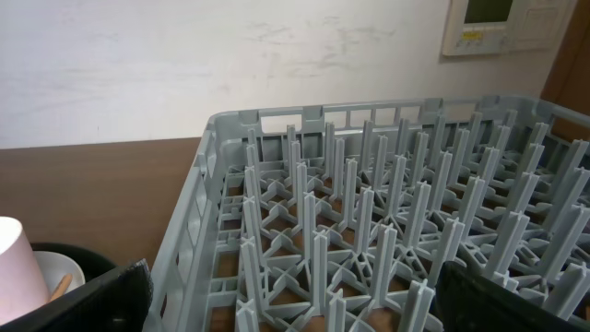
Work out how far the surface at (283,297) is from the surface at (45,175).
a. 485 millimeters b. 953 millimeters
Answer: a
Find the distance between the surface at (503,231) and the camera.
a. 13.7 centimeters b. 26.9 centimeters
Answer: b
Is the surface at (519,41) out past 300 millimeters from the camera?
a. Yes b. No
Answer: a
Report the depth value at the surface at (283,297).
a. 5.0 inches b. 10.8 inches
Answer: b
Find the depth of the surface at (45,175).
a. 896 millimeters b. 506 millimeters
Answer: b
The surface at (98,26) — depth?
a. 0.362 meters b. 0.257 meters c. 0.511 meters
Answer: c
